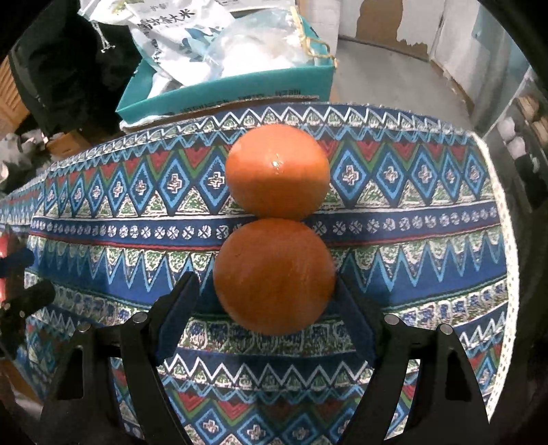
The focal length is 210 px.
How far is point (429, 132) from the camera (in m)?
0.143
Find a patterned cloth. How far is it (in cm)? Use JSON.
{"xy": [126, 215], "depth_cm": 16.8}
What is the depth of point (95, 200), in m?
0.174
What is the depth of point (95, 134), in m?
0.567
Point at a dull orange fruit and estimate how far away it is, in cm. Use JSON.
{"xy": [273, 269], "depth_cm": 8.9}
